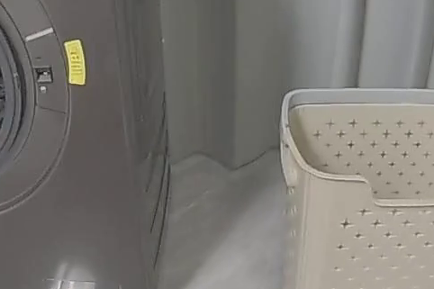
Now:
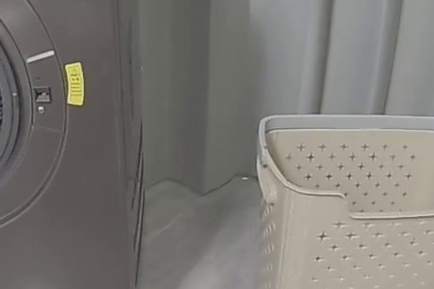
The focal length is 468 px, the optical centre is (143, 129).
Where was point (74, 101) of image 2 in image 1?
[76, 80]
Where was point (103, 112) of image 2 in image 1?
[106, 91]
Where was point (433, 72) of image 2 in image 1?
out of view
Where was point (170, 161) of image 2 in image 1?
[200, 135]
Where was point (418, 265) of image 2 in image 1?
out of view
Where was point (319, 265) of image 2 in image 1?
[342, 253]
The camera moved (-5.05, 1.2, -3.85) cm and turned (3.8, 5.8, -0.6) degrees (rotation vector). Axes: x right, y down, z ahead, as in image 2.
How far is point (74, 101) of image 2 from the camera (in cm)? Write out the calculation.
In image 1: (76, 80)
Lens distortion: small
Without the rotation = (76, 80) rotated by (-3.8, -5.8, 0.6) degrees = (28, 110)
Parallax in x = 28 - 74 = -46 px
Pixels from centre = 28 - 143 = -115 px
Depth = (focal length × move right - pixels from centre × move ahead) / parallax = (468 × (-5.05) - (-115) × (-3.85)) / (-46) = (-2363.4 - 442.75) / (-46) = -2806.15 / (-46) = 61.0 cm
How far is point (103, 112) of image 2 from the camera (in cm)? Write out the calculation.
In image 1: (106, 91)
Lens distortion: small
Without the rotation = (106, 91) rotated by (-3.8, -5.8, 0.6) degrees = (58, 121)
Parallax in x = 58 - 103 = -45 px
Pixels from centre = 58 - 143 = -85 px
Depth = (focal length × move right - pixels from centre × move ahead) / parallax = (468 × (-5.05) - (-85) × (-3.85)) / (-45) = (-2363.4 - 327.25) / (-45) = -2690.65 / (-45) = 59.8 cm
